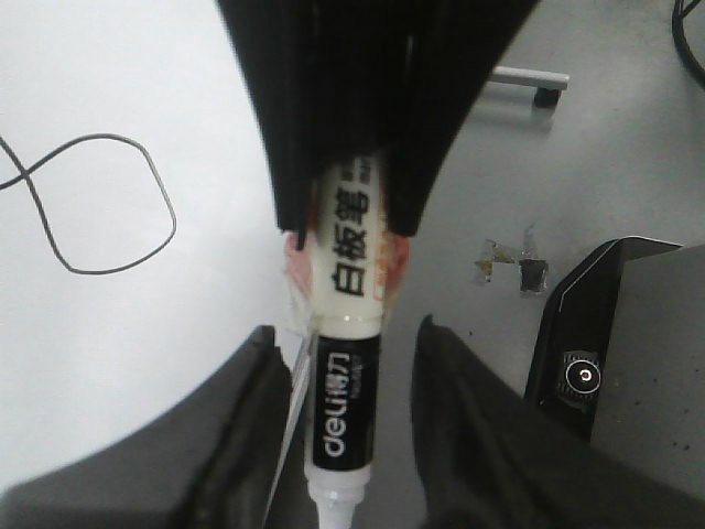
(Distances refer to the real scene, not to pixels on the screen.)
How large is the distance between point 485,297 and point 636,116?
520 mm

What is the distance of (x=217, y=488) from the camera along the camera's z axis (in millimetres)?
72

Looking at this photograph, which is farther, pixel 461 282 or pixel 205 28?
pixel 461 282

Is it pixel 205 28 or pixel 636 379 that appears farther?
pixel 636 379

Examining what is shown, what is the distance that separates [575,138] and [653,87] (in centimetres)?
20.2

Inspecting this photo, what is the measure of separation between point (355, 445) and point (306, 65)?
7.7 centimetres

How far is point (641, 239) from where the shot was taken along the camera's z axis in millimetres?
918

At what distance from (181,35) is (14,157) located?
124mm

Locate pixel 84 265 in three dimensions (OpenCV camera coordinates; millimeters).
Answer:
(-153, 14, 309)

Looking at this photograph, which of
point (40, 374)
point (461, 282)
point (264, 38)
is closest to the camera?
point (264, 38)

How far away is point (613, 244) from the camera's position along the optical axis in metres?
0.94

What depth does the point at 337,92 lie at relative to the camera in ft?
0.29

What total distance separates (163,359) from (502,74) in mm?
1143

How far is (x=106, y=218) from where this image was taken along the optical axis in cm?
31.6

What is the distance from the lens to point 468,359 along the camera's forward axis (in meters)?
0.11

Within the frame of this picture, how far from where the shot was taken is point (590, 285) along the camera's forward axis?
936mm

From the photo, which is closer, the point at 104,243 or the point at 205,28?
the point at 104,243

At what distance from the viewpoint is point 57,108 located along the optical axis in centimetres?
29.9

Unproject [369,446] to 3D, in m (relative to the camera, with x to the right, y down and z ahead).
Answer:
(0.003, 0.044, 0.117)

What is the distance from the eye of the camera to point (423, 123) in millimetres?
93

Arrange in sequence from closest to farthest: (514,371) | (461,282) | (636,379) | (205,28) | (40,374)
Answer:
(40,374), (205,28), (636,379), (514,371), (461,282)

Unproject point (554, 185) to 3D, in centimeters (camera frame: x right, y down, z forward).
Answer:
(42.8, -11.6, 115.4)

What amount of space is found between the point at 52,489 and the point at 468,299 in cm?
107.1
